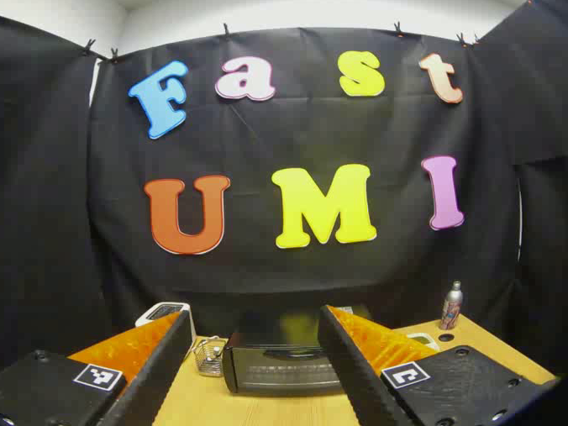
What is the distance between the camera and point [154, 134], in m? 0.915 m
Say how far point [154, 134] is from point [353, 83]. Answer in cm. 83.5 cm
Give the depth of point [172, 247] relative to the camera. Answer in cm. 91.6 cm
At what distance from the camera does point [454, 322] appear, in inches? 29.1 in
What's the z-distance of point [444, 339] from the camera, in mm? 699 mm
